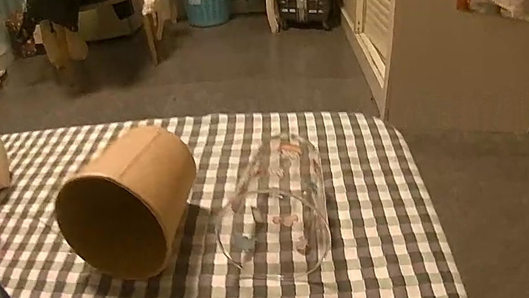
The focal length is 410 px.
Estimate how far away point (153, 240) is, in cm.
29.2
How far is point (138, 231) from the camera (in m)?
0.301
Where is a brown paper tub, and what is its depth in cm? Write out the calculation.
Position in the image: (122, 209)
Edge pixels: (98, 270), (148, 126)
Apparent size = sqrt((148 - 98)^2 + (270 - 126)^2) = 152 px
Real size ≈ 11.4 cm
Distance = focal length * real size / apparent size = 410 * 11.4 / 152 = 30.8 cm
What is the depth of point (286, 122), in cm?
43.2
